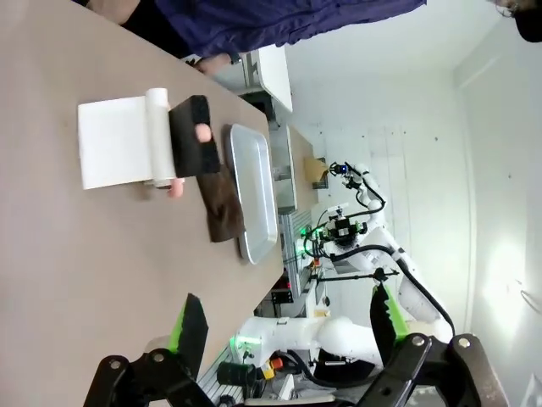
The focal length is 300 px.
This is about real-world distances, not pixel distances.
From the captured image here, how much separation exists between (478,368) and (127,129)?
0.373 metres

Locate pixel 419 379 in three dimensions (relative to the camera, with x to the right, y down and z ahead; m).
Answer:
(0.049, 0.055, 0.088)

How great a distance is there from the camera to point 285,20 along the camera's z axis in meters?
0.552

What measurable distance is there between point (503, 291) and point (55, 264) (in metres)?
3.933

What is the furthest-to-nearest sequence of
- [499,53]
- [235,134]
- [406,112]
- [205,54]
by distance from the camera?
[406,112]
[499,53]
[235,134]
[205,54]

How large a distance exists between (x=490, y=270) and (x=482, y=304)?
523mm

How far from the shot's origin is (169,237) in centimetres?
47.2

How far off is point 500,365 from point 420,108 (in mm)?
3430

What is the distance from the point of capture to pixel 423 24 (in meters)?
2.538

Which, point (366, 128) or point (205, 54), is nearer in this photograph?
point (205, 54)

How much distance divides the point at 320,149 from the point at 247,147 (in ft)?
10.568

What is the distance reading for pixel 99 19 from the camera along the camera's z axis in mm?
305

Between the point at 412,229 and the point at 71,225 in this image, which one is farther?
the point at 412,229

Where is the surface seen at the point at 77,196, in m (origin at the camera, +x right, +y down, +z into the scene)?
(-0.225, -0.026, 0.295)

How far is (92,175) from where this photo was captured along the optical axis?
1.011 feet

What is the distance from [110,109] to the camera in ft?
1.010

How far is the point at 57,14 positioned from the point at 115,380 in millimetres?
391

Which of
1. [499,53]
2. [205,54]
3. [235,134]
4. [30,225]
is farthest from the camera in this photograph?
[499,53]

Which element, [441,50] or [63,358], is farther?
[441,50]

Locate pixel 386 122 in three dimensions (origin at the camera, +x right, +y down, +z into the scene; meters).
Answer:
(1.436, -1.273, 3.710)

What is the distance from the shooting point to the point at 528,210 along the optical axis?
93.41 inches

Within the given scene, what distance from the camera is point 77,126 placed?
29.3cm

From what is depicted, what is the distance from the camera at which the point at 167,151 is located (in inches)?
12.95
